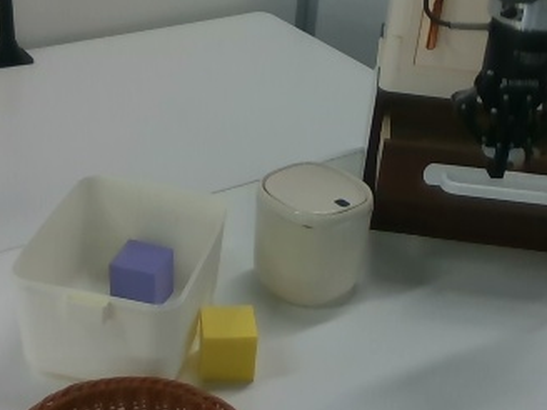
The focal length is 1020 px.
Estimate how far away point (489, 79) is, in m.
1.061
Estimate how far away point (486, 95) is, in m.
1.071
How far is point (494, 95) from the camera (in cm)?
107.1
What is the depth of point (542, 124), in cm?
109.3
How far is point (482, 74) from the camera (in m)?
1.067
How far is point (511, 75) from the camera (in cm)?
103.7
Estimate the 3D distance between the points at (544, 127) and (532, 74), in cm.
8.2
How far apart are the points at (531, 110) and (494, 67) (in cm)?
6.9
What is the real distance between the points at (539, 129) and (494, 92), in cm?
7.0
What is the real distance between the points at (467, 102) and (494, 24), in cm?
8.4
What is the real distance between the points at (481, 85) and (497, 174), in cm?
11.0
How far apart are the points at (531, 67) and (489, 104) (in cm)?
6.5
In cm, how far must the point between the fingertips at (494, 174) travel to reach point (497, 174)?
1.2
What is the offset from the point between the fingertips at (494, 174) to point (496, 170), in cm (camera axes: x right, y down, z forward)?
-0.1, -0.2, -1.5
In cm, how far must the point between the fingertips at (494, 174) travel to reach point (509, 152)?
3.3
